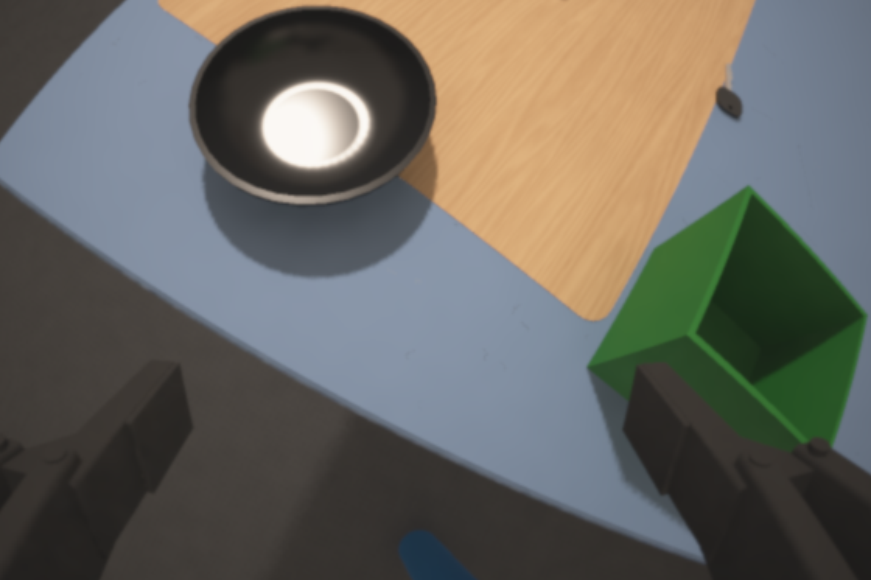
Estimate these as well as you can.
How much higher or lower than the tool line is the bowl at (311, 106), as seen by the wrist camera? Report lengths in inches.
2.6 inches up

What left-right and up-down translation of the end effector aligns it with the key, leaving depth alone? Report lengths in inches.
8.8 inches to the right, 3.4 inches up

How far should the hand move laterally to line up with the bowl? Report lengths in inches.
1.9 inches to the left

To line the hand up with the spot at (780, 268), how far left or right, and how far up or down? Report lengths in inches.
6.7 inches to the right, 0.2 inches up

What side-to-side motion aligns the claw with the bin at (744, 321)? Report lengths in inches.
7.2 inches to the right

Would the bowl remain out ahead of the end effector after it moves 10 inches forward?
No

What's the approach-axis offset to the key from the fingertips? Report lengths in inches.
8.8 inches

